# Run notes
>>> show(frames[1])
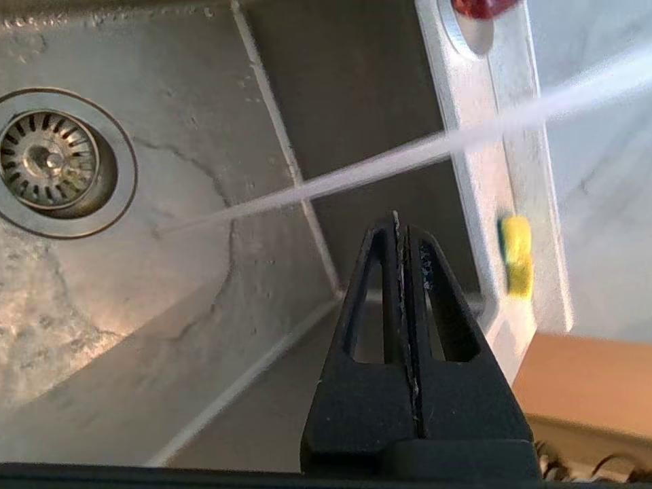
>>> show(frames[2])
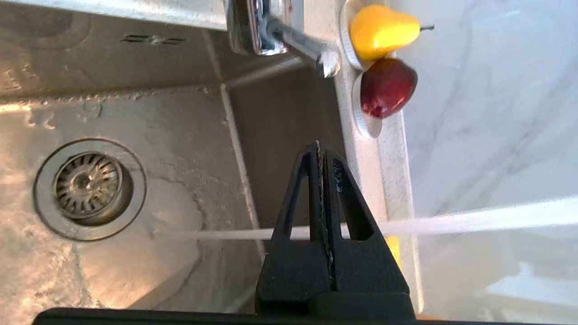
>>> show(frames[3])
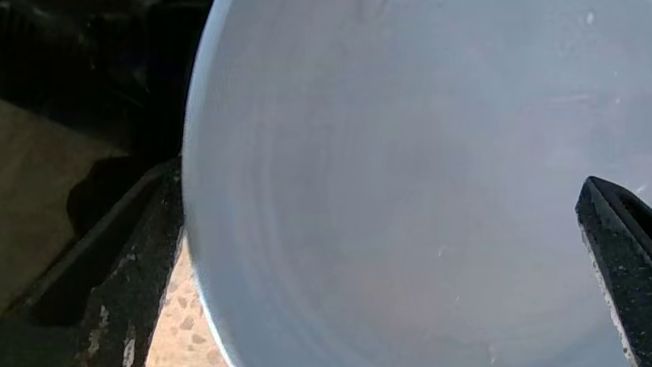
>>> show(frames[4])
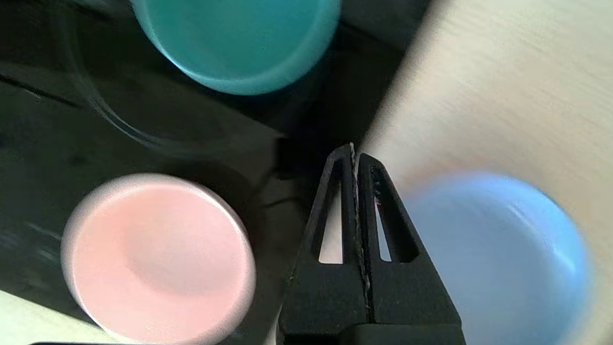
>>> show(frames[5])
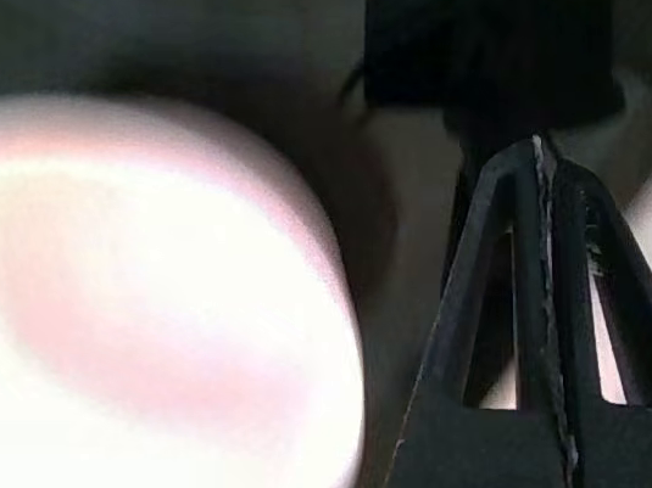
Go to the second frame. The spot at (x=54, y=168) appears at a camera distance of 314 mm.
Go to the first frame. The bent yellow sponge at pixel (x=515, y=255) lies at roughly 490 mm from the camera.
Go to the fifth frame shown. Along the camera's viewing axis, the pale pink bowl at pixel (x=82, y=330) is 230 mm out.
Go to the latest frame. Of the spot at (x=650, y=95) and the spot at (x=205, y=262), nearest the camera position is the spot at (x=650, y=95).
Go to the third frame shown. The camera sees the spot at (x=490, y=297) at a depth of 156 mm.
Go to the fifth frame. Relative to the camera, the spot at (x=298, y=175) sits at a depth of 209 mm.
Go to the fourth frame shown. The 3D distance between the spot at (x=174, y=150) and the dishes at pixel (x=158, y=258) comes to 84 mm.
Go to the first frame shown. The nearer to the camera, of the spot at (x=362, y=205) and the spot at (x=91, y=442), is the spot at (x=91, y=442).
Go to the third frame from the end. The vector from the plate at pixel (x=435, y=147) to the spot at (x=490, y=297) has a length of 50 mm.
